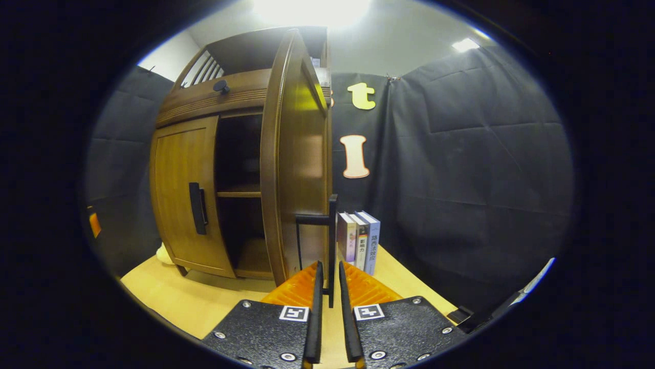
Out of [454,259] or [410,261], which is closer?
[454,259]

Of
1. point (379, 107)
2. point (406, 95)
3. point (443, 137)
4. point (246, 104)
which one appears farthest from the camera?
point (379, 107)

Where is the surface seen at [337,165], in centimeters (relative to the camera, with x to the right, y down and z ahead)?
(6.2, -16.9, 106.9)

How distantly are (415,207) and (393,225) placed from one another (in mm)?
215

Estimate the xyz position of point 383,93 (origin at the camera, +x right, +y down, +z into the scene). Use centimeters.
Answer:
(44.0, -87.4, 107.0)

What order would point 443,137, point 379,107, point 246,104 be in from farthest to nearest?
1. point 379,107
2. point 443,137
3. point 246,104

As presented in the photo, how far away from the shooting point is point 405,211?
0.822 metres

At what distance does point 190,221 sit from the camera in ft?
1.050

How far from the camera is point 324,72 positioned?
0.347 meters

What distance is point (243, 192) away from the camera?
0.365m

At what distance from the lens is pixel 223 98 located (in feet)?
0.990

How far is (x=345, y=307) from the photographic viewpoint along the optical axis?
6.8cm

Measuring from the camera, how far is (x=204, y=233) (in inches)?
12.03

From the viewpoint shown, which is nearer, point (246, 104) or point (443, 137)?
point (246, 104)

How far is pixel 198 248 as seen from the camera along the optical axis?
0.333 m

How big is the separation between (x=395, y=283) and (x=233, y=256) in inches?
22.13

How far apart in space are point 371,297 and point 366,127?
1163mm

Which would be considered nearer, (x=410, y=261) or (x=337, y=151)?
(x=410, y=261)

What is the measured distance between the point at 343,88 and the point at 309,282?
4.418 ft

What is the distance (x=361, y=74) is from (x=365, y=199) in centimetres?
120.0

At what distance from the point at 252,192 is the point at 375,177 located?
0.886m

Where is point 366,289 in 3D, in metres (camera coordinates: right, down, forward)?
(0.024, 0.073, 0.085)

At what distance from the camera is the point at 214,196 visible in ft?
1.092
